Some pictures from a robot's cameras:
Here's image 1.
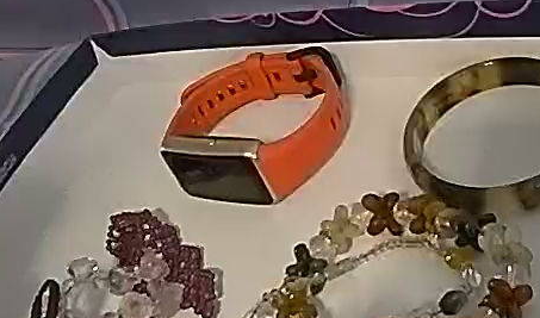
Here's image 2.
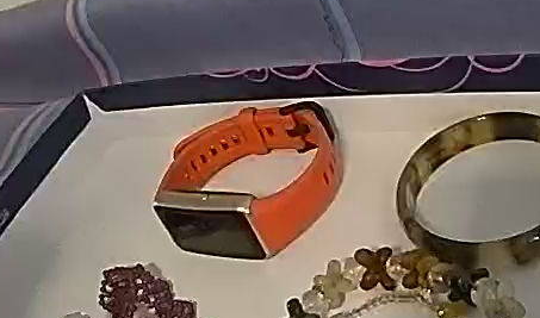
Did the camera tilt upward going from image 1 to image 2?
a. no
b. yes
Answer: b
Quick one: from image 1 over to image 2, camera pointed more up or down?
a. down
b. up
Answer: b
